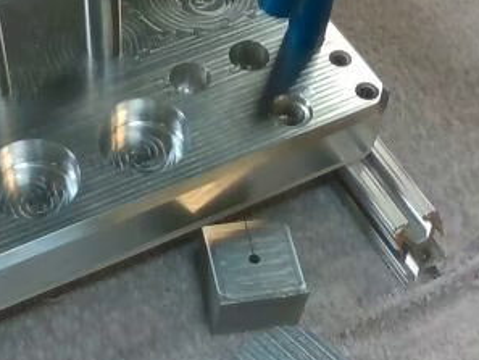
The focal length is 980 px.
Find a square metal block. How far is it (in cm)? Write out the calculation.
Pixel: (255, 289)
Edge pixels: (204, 281), (300, 269)
Span in the image = sqrt((300 - 204)^2 + (281 - 269)^2) = 97 px
Actual span: about 4.1 cm
Distance from the camera = focal length * actual span / span in the image = 980 * 4.1 / 97 = 41.4 cm
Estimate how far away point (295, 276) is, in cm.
41.9
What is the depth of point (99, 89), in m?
0.438
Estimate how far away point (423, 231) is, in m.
0.447
